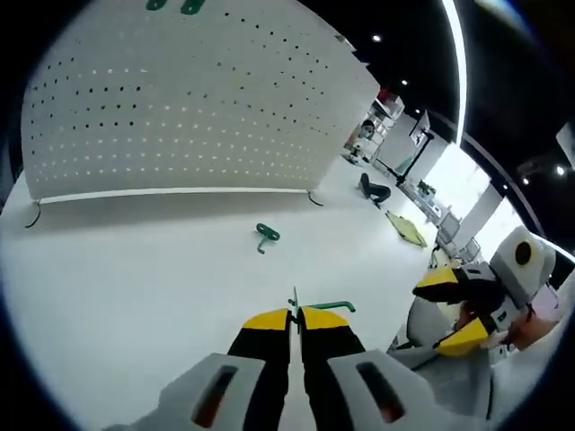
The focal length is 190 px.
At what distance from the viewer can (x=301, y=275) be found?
30.1 cm

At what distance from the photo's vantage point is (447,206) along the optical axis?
394.4 centimetres

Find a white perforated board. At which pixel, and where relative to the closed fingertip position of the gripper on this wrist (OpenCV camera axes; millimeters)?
[180, 108], offset (-154, -207, 75)

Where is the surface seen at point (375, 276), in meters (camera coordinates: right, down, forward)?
(0.193, 0.130, 0.393)

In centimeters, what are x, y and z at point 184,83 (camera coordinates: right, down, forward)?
(-14.3, -18.3, 17.5)

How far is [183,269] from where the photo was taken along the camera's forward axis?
8.22 inches

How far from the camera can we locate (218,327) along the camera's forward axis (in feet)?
0.588

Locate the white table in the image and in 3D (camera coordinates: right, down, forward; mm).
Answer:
[135,269], at (-191, 62, 168)

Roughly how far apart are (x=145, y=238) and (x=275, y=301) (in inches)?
8.02

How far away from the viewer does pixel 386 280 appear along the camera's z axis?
40.0 cm

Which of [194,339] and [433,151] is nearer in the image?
[194,339]

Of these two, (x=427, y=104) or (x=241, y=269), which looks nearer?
(x=241, y=269)

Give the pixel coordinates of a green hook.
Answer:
[339,304]

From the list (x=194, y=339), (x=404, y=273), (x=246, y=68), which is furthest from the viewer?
(x=404, y=273)

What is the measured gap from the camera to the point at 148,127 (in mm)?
189

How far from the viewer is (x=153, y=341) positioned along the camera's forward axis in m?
0.125

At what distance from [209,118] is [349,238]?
1.315 ft

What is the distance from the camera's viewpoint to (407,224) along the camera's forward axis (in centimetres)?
81.4

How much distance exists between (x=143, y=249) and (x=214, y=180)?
18.8 cm

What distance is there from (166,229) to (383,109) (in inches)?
178.52
